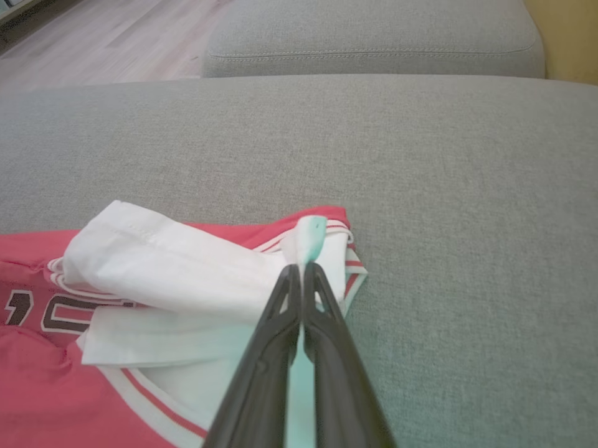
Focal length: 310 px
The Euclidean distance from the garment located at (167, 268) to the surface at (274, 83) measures 276 millimetres.
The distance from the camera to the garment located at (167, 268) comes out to 134 millimetres.
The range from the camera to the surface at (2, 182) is 277 millimetres.
